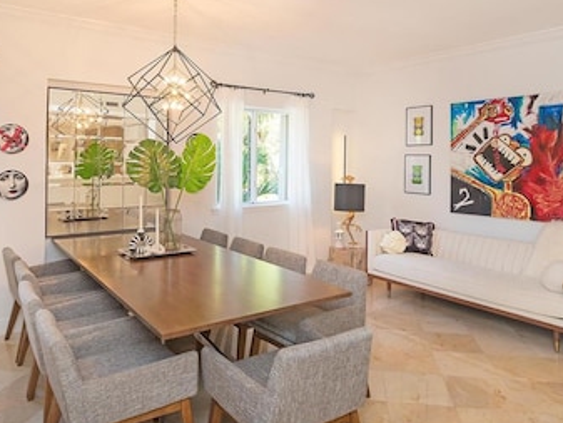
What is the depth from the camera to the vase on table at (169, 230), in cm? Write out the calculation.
Opposite edges: (166, 208), (169, 252)
Actual size across the line of sight ~ 31.3 cm
Size in pixels = sqrt((169 - 166)**2 + (252 - 208)**2) = 44 px
Focal length ~ 450 px
Depth = focal length * actual size / size in pixels = 450 * 31.3 / 44 = 320.1 cm
